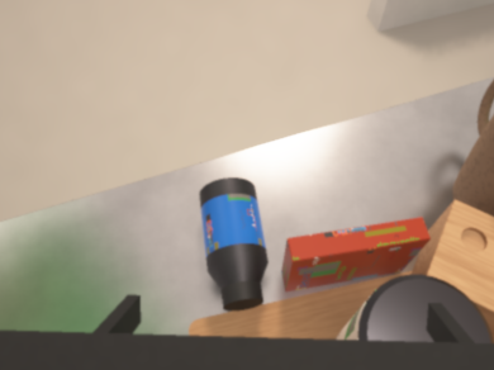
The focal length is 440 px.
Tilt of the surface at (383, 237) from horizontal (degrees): 0°
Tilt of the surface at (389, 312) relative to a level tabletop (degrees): 0°
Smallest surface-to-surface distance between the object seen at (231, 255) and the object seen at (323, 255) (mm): 11 mm
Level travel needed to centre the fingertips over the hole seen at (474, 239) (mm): 170 mm
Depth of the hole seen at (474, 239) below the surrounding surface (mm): 5 mm
